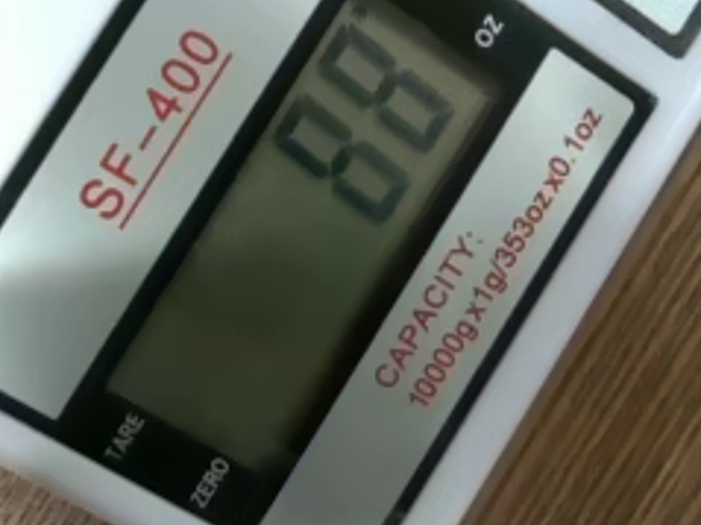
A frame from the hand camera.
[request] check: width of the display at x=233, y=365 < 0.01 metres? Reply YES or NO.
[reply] NO.
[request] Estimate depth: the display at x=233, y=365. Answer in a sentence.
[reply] Relative to the camera, the display at x=233, y=365 sits at a depth of 0.104 metres.
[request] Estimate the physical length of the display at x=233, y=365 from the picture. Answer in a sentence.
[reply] From one end to the other, the display at x=233, y=365 is roughly 0.051 metres.
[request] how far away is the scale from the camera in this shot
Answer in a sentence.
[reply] The distance from the camera to the scale is 0.101 metres.
